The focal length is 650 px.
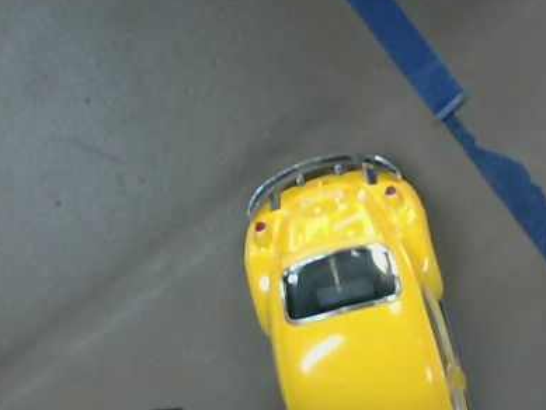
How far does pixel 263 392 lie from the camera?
0.191m

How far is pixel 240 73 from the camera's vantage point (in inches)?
7.09

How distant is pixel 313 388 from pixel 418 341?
0.026m

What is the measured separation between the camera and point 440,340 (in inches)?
5.99

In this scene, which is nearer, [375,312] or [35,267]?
[375,312]

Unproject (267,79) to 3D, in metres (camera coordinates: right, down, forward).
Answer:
(-0.002, -0.035, 0.179)

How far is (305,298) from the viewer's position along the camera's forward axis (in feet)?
0.495

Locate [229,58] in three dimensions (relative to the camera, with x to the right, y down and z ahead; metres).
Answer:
(-0.012, -0.040, 0.180)

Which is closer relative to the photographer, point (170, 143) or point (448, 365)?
point (448, 365)

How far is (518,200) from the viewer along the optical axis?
0.174m

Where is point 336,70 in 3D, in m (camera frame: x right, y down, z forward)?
(0.017, -0.037, 0.176)

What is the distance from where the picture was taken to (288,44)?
0.581ft

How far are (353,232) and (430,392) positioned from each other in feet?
0.130

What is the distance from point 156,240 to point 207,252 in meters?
0.015

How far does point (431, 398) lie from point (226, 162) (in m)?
0.084

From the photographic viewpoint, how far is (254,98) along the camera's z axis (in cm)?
18.1

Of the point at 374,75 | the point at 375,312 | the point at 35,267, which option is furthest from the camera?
the point at 35,267

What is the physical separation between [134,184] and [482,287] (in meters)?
0.102

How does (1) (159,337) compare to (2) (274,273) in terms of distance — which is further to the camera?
(1) (159,337)

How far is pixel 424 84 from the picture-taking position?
17.4 centimetres

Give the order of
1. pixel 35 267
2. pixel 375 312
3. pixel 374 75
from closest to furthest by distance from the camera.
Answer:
pixel 375 312 → pixel 374 75 → pixel 35 267

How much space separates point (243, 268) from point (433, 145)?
0.064 m

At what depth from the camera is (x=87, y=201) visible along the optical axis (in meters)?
0.191
